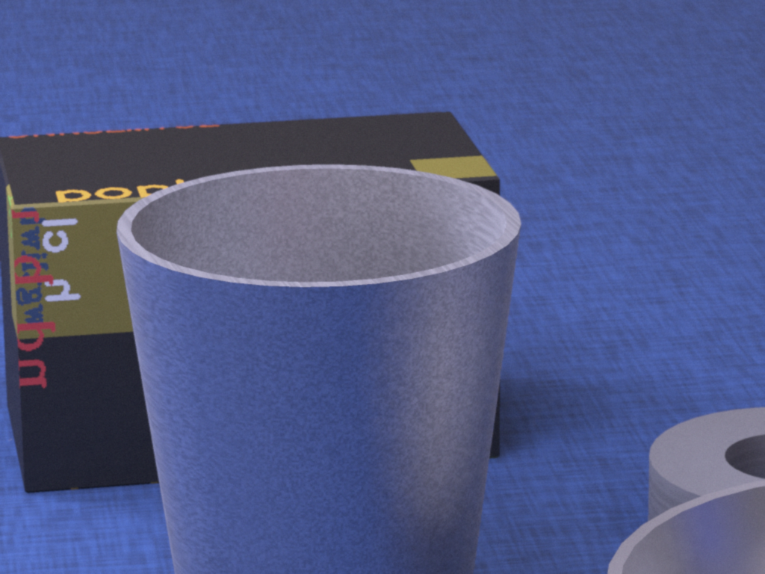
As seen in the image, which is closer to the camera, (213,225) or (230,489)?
(230,489)

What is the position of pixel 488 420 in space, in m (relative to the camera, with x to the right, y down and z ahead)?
(0.023, 0.028, 0.723)

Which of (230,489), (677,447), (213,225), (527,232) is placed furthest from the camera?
(527,232)

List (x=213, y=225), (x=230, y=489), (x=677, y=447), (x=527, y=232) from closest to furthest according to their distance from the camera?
(x=230, y=489)
(x=213, y=225)
(x=677, y=447)
(x=527, y=232)

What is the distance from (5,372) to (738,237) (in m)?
0.254

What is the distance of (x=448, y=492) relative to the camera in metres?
0.715

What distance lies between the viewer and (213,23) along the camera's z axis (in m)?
1.301

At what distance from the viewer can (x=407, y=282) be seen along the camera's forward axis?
2.248ft

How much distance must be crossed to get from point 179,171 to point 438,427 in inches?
6.66

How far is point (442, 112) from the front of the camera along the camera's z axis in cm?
90.0

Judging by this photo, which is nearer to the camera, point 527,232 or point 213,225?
point 213,225

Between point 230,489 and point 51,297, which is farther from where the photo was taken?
point 51,297

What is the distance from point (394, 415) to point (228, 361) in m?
0.036

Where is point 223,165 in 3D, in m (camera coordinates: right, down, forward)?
(-0.040, -0.031, 0.856)

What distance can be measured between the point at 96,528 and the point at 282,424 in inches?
5.71

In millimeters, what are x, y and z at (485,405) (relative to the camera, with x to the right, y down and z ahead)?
(22, 25, 718)

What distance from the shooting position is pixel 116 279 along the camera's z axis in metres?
0.835

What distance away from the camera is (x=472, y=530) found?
731mm

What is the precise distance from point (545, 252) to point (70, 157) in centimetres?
21.1

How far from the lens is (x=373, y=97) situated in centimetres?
119.8

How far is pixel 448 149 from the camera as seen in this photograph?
0.868 metres

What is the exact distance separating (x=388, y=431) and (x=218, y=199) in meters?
0.083

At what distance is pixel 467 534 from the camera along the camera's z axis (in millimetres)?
728
